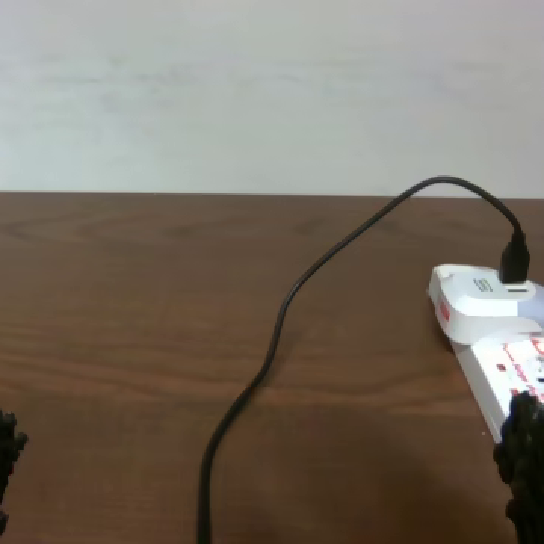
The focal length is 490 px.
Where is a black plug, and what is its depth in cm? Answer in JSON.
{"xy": [514, 263], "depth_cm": 32.6}
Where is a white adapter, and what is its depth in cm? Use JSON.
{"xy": [494, 316], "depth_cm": 31.9}
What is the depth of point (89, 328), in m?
0.395
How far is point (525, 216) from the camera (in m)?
0.542
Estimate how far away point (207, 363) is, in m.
0.355
